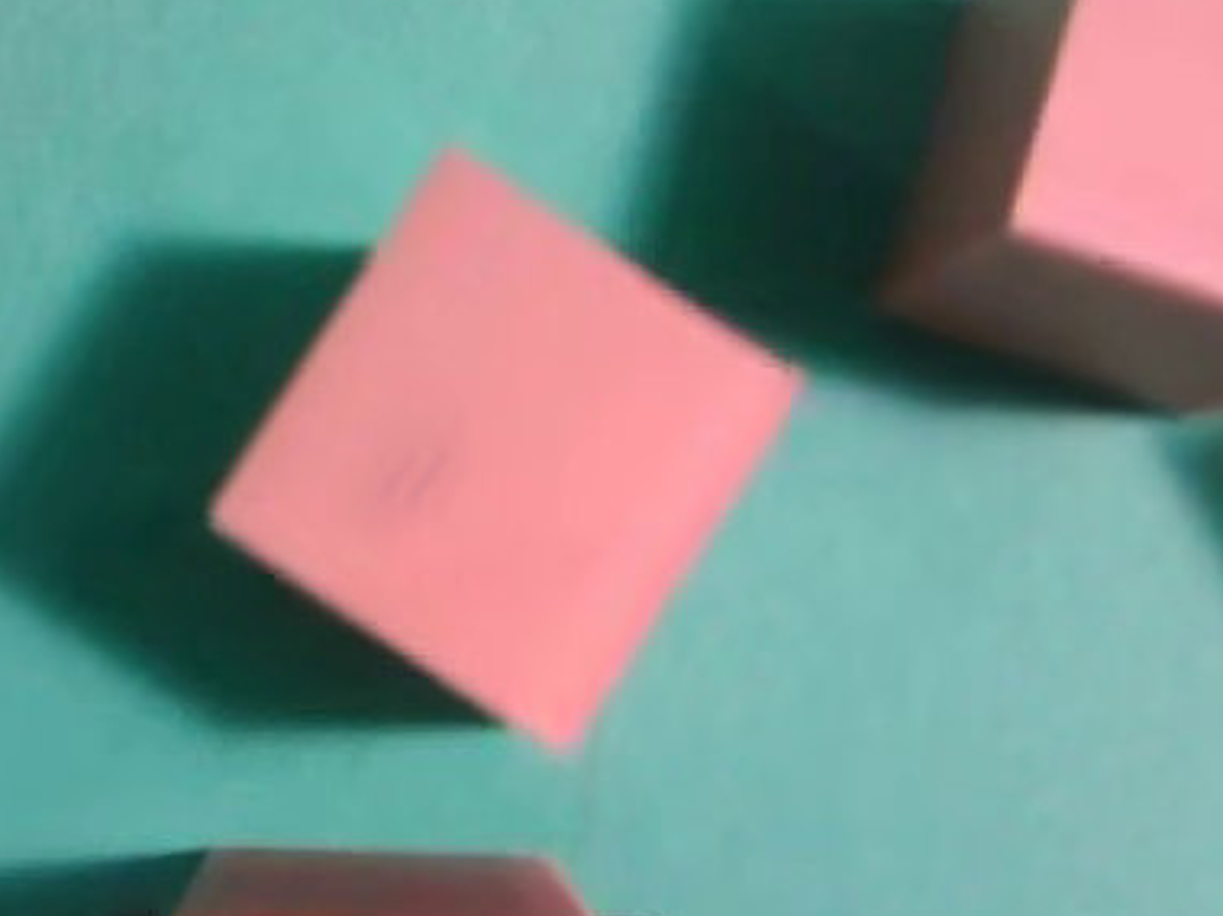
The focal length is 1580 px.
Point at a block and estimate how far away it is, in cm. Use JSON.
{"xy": [511, 440], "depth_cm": 10.8}
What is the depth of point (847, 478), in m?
0.140
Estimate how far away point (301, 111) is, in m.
0.141
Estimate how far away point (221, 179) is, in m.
0.140
